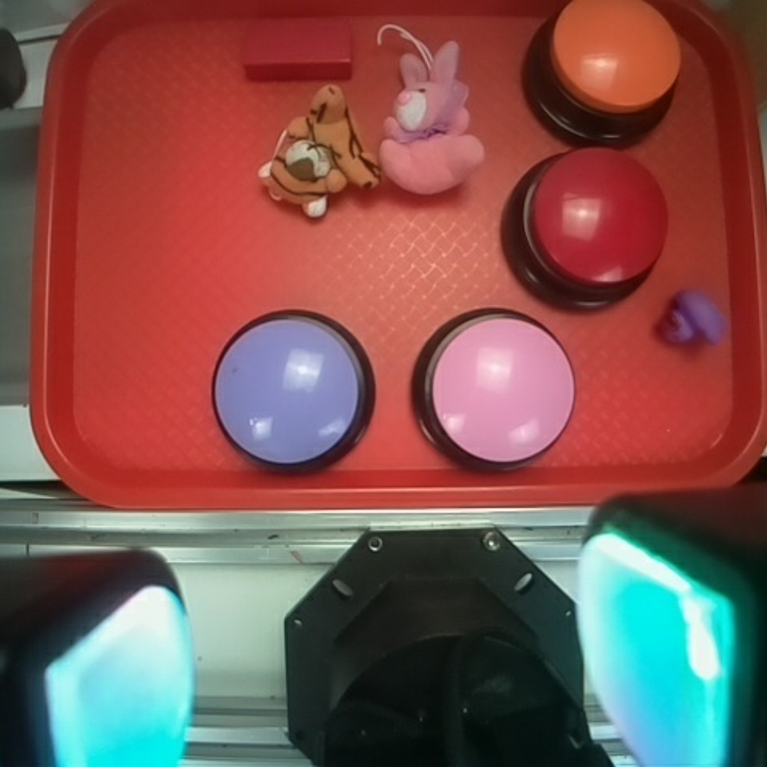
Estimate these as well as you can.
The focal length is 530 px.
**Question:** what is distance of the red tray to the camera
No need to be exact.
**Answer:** Measured from the camera, the red tray is 286mm away.

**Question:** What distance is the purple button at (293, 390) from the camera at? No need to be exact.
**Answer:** Measured from the camera, the purple button at (293, 390) is 251mm away.

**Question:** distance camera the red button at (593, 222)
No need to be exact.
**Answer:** The red button at (593, 222) appears at a camera distance of 257mm.

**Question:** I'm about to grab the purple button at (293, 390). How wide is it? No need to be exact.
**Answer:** The real width of the purple button at (293, 390) is roughly 78mm.

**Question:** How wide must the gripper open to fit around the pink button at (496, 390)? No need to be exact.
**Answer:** A gripper closing on the pink button at (496, 390) needs an opening of about 70mm.

